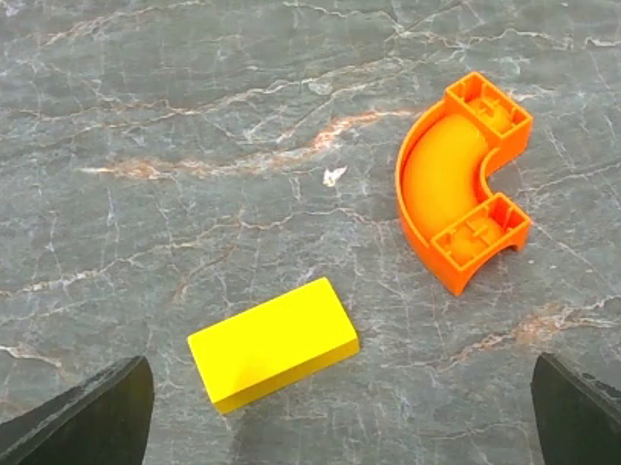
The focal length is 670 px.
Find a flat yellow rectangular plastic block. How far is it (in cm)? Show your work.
Pixel: (276, 341)
Edges: (201, 377), (346, 313)
Apparent size = √((346 - 201)² + (377 - 313)²) = 158 px
True size ≈ 5.0 cm
Distance from the camera = focal length × true size / apparent size = 670 × 5.0 / 158 = 21.2 cm
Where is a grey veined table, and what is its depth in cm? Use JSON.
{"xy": [75, 150], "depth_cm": 26.9}
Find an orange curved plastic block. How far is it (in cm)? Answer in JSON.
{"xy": [464, 178], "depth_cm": 24.1}
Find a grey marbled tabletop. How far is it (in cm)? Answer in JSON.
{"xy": [75, 106], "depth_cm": 28.0}
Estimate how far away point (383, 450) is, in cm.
20.4
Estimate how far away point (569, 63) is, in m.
0.277
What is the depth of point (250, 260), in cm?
24.0
